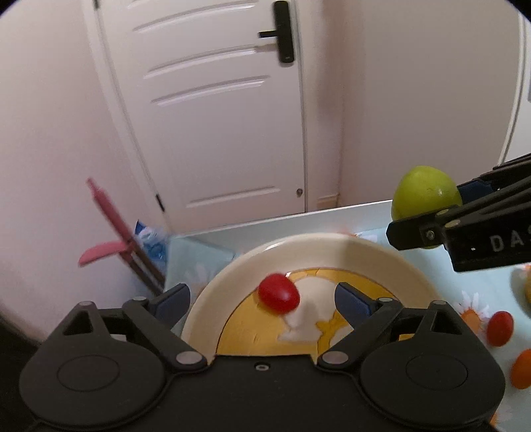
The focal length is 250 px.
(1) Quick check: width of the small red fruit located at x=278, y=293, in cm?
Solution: 3.0 cm
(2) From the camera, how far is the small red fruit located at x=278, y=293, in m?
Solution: 0.187 m
